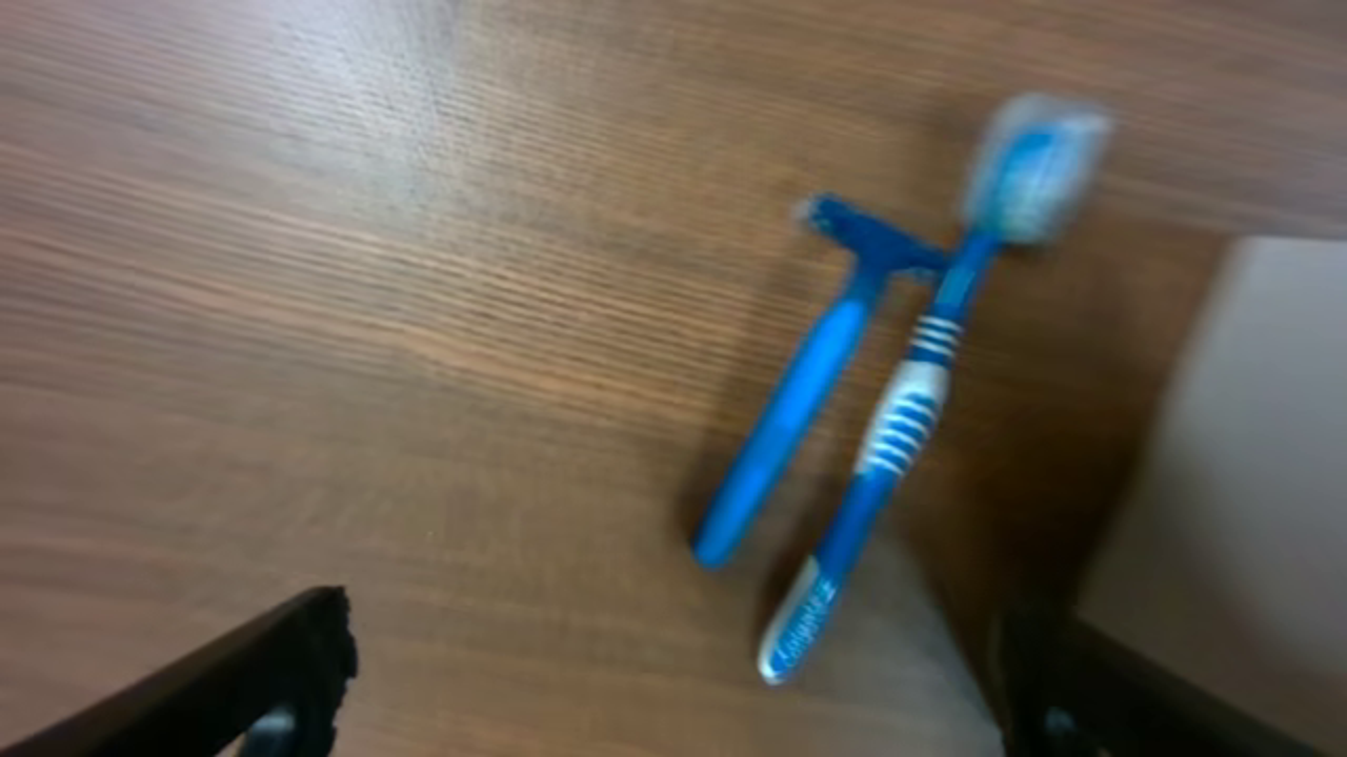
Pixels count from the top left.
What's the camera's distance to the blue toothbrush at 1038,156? 16.7 centimeters
